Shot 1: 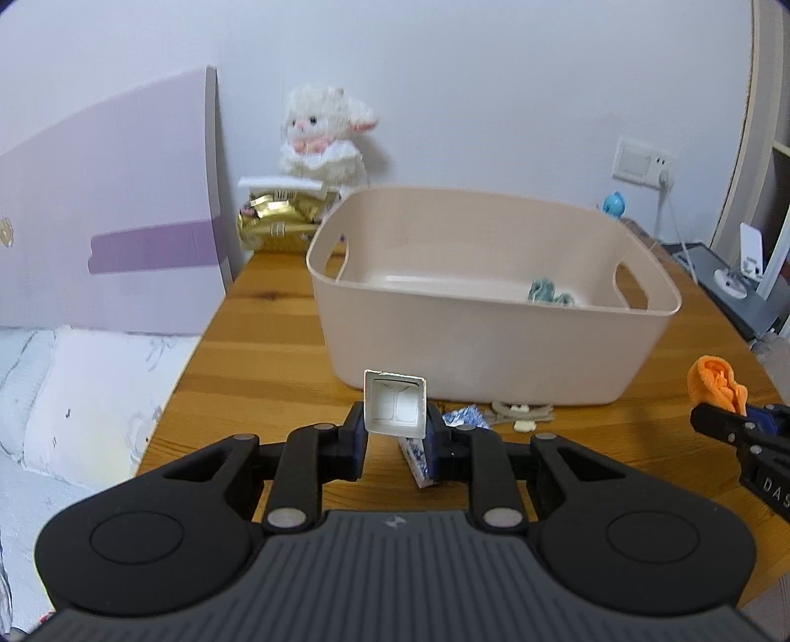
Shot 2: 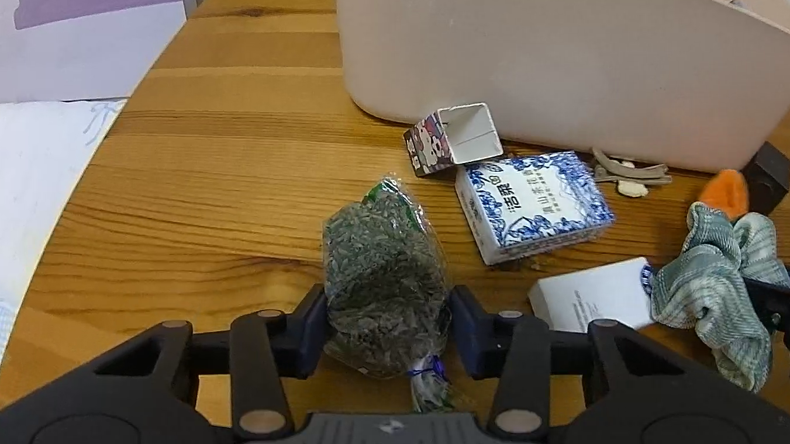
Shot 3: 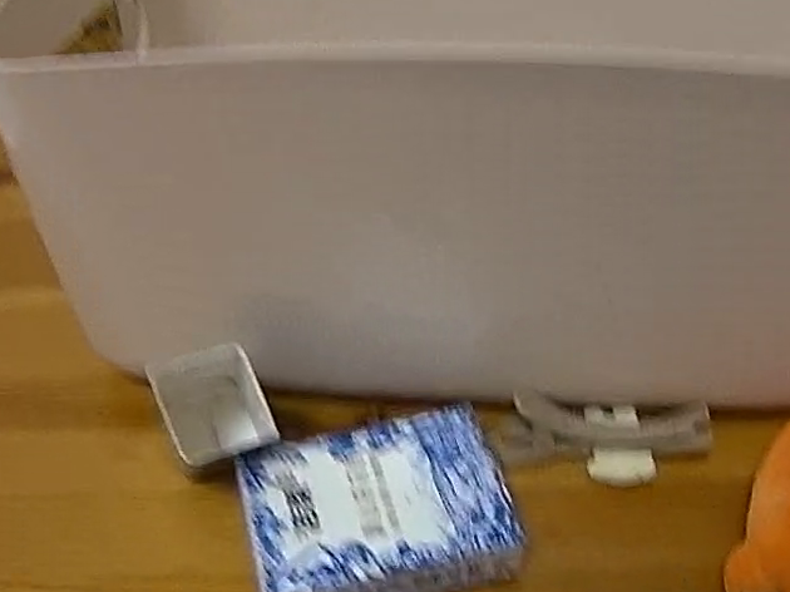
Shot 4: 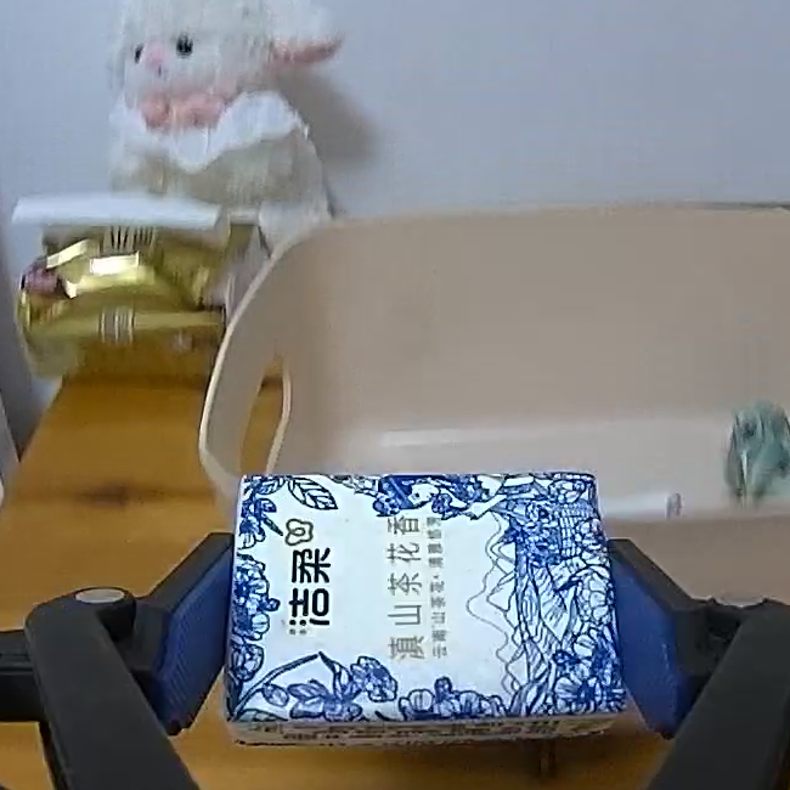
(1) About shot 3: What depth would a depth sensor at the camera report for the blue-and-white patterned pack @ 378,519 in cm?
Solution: about 22.0 centimeters
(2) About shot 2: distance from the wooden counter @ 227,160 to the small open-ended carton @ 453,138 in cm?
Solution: about 12.3 centimeters
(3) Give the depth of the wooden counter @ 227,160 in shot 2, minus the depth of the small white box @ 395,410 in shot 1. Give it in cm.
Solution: 8.5 centimeters
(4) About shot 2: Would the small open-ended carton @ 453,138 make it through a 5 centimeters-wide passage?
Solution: yes
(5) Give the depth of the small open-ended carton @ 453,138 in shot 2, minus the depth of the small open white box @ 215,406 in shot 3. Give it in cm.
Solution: -4.0 centimeters
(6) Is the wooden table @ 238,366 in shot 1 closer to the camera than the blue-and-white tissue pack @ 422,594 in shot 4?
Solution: no
